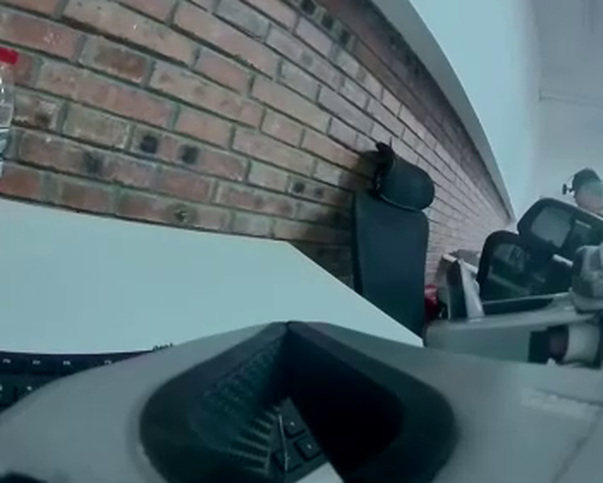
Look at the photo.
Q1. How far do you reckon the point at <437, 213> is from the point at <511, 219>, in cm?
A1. About 287.9 centimeters.

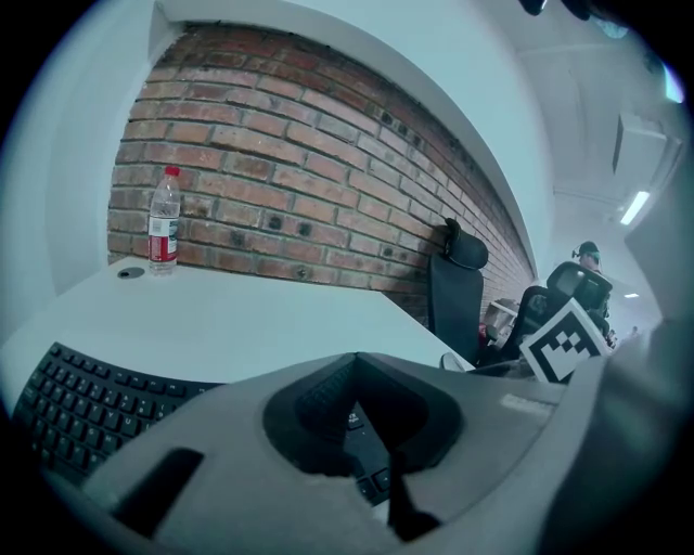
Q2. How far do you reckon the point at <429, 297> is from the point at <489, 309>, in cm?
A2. About 140.6 centimeters.

